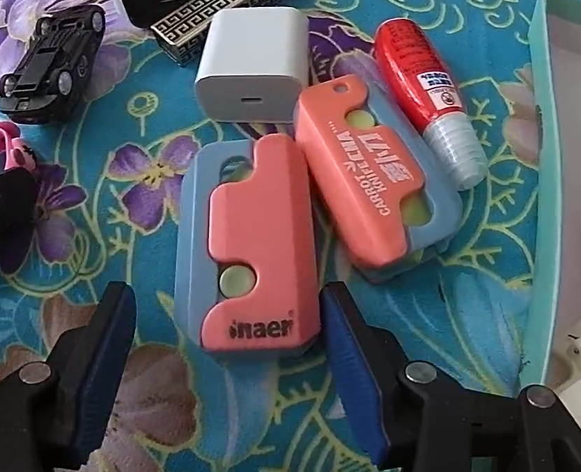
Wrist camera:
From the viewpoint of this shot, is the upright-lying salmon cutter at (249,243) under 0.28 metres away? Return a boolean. true
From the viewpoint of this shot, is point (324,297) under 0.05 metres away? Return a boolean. false
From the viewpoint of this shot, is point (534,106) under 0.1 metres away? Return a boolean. false
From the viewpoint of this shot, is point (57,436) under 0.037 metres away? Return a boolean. false
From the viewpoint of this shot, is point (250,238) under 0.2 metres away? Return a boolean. true
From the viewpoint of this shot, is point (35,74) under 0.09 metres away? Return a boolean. false
